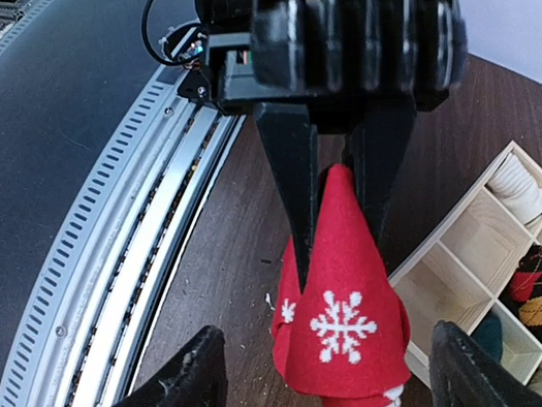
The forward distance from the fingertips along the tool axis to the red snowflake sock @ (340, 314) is 0.6 in.
